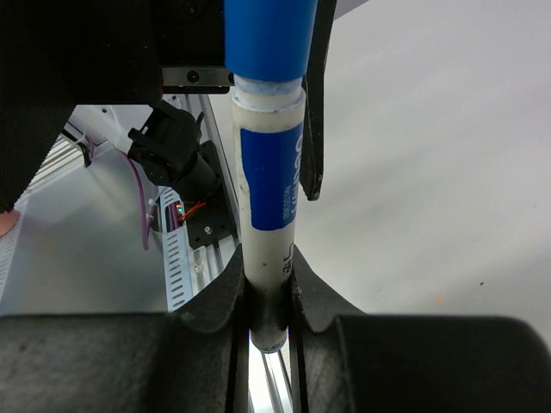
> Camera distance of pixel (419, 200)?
37.6 cm.
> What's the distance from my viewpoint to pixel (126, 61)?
14.5 cm.
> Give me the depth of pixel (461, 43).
47.7 cm.
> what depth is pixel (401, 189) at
39.2 cm.
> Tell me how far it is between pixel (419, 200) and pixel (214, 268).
26.4 cm.
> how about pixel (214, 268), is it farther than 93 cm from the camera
No.
